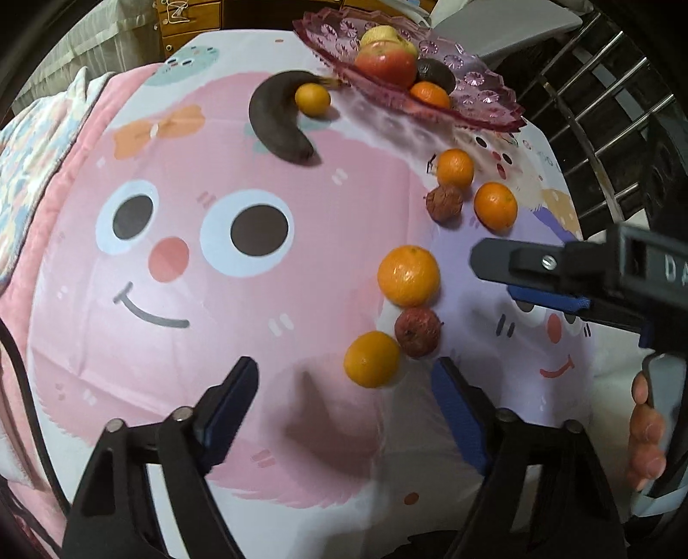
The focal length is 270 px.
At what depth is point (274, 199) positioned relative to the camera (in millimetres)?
184

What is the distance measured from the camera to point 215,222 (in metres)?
0.170

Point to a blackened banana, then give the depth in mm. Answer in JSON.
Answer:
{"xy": [275, 118], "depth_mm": 175}

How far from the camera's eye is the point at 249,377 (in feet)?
0.322

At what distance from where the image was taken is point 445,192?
186 millimetres

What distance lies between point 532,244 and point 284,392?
15.7 cm

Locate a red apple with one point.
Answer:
(386, 65)

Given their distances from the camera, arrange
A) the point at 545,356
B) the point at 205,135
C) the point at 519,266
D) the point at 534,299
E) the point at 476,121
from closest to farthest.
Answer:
the point at 519,266 → the point at 534,299 → the point at 476,121 → the point at 205,135 → the point at 545,356

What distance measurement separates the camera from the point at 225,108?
0.641 ft

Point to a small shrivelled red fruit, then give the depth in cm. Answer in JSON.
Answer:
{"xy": [417, 332], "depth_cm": 16.0}

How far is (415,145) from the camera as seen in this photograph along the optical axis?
0.753 feet

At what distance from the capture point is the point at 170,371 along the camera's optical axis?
0.464 feet

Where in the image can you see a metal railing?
(583, 140)

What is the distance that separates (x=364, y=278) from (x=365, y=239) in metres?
0.030

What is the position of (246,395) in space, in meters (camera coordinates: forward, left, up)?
(0.093, 0.038, -0.041)

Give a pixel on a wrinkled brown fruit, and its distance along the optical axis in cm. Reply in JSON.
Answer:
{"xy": [445, 202], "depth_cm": 18.8}

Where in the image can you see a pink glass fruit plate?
(482,93)

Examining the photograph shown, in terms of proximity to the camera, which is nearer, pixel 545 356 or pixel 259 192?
pixel 259 192

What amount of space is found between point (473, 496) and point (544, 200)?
0.366 meters

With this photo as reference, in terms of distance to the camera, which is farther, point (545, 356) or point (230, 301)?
point (545, 356)

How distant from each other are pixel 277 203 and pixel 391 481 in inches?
8.73

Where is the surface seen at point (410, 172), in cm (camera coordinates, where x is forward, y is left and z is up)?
(21.8, -6.1, 10.8)

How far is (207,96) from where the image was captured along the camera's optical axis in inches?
7.69
